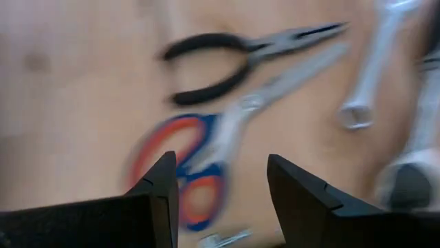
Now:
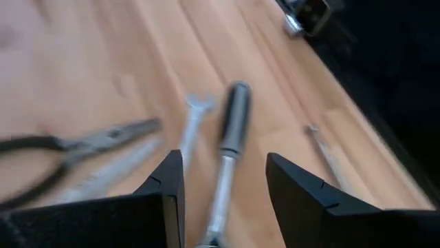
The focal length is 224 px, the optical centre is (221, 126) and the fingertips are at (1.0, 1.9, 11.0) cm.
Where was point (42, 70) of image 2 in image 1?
out of view
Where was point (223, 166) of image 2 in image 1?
[428, 82]
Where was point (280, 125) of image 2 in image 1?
out of view
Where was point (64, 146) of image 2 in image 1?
[247, 46]
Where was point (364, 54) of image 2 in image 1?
out of view
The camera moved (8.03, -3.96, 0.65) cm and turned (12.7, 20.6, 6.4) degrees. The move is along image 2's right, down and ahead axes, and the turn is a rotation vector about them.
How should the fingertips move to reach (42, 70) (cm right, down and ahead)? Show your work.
In image 1: out of view, so can't triangulate
Estimated depth ≈ 21.7 cm
Right of the camera ≈ -17.7 cm
Down from the camera ≈ -5.5 cm
Offset = (right, down, depth) − fingertips = (-17.7, -5.5, 21.7) − (1.0, 1.9, 11.0) = (-18.7, -7.4, 10.7) cm
If I closed now, would that point be between the fingertips? no
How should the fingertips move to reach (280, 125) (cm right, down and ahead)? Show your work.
In image 1: out of view, so can't triangulate
Estimated depth ≈ 23.3 cm
Right of the camera = (x − centre x) × depth ÷ focal length = (280 − 221) × 23.3 ÷ 224 = 6.1 cm
Down from the camera = (y − centre y) × depth ÷ focal length = (125 − 126) × 23.3 ÷ 224 = -0.1 cm
Offset = (right, down, depth) − fingertips = (6.1, -0.1, 23.3) − (1.0, 1.9, 11.0) = (5.1, -2.0, 12.3) cm
If I closed now, would that point be between the fingertips? no
